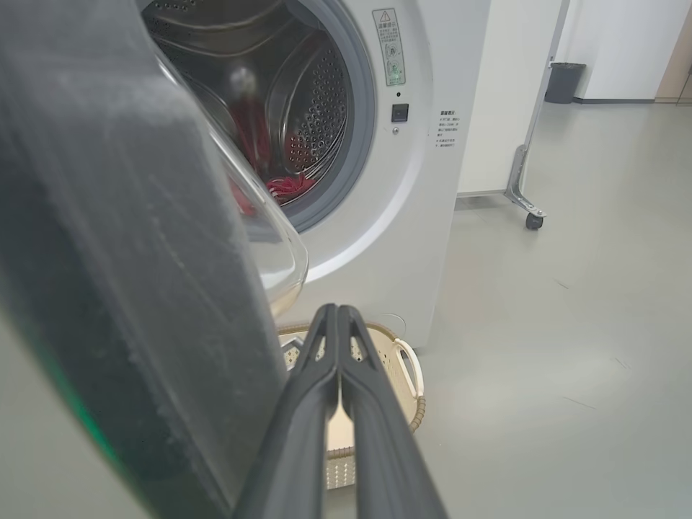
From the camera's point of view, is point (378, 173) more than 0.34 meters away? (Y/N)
Y.

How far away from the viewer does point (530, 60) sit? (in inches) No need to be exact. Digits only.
37

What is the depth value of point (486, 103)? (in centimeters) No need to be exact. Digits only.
101

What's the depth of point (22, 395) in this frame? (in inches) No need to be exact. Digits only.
19

